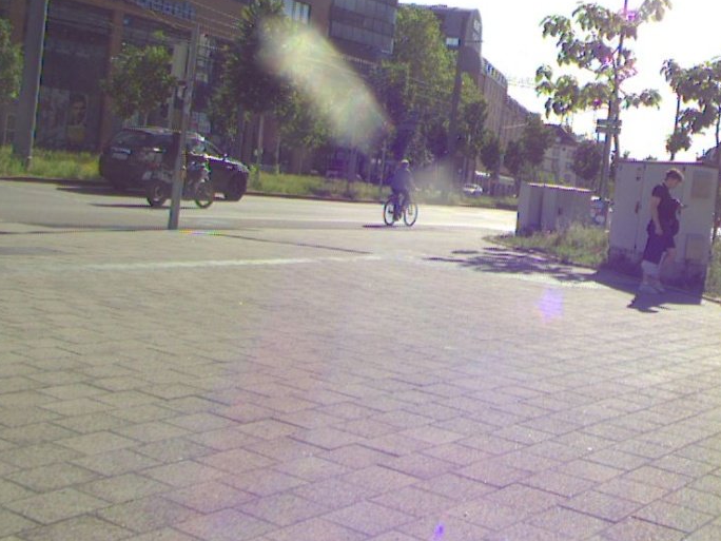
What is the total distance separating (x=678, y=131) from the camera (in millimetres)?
30844

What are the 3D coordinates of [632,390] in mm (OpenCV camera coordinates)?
(1923, 821, 7183)

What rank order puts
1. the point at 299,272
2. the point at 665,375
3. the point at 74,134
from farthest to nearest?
the point at 74,134, the point at 299,272, the point at 665,375

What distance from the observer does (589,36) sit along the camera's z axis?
23.6 m

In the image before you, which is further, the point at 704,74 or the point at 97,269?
the point at 704,74

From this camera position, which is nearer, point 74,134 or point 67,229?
point 67,229

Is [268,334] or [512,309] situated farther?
[512,309]

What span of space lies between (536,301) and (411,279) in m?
1.92

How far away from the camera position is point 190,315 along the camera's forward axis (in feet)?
29.9

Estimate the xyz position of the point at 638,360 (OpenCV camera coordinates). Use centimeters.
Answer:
(231, 73, 846)

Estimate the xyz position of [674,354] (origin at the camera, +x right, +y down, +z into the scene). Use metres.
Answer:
(2.75, 0.72, 8.88)

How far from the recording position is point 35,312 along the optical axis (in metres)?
8.75

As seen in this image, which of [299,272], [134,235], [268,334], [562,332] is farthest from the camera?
[134,235]

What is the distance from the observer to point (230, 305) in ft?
32.3

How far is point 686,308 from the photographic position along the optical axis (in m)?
12.9

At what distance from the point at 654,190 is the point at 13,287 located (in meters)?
10.4

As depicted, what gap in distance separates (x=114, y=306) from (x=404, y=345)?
260cm

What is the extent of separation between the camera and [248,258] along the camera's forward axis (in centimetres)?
1445

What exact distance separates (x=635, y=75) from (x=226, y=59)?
1739cm

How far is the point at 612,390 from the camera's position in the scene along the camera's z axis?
7.17 meters

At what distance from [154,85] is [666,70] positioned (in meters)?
30.4

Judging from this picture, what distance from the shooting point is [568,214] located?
26809mm

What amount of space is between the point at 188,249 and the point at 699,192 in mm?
7665
